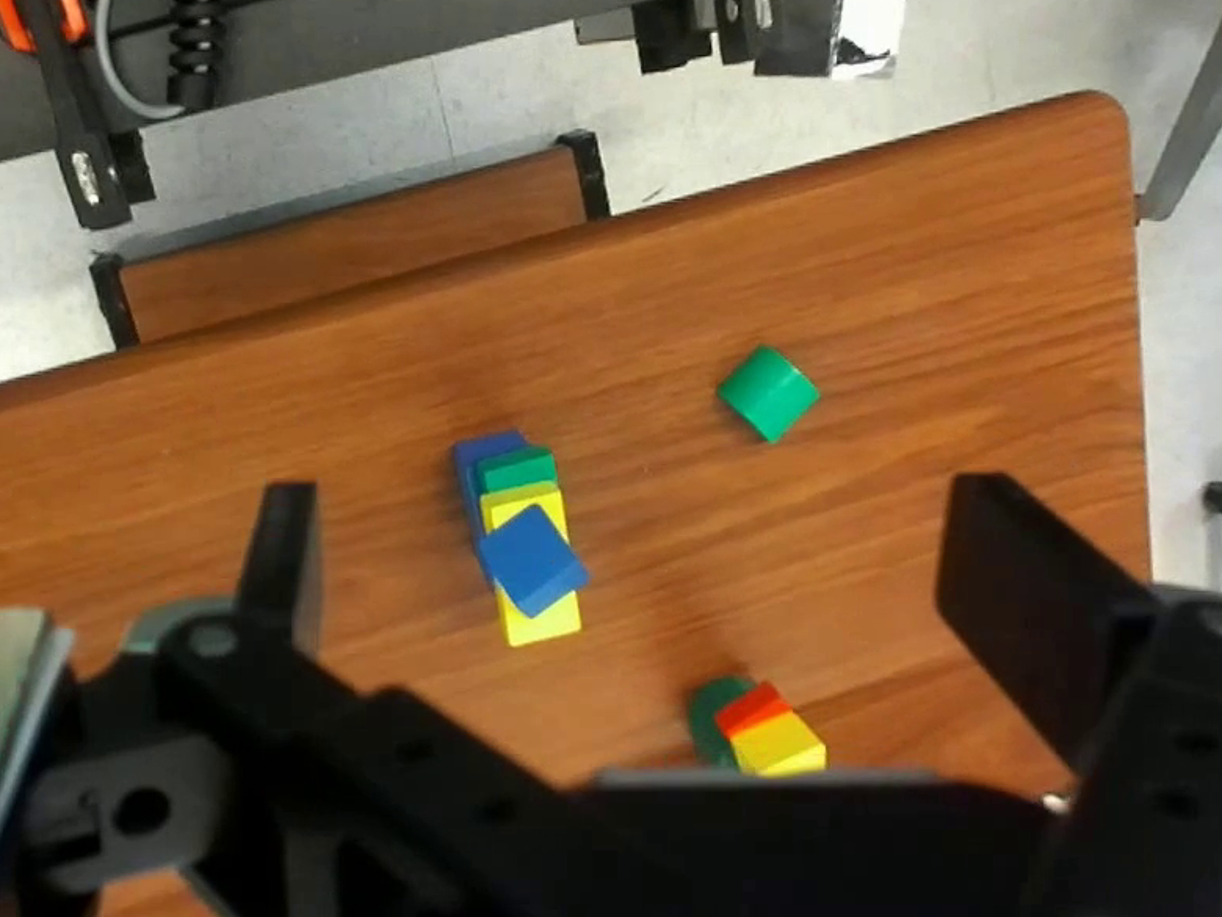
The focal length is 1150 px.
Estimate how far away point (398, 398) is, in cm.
48.9
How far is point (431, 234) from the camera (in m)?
1.185
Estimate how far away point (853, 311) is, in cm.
51.5
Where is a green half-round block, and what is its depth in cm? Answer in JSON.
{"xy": [770, 394], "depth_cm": 50.5}
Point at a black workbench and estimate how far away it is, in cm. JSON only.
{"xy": [379, 7], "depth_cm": 46.0}
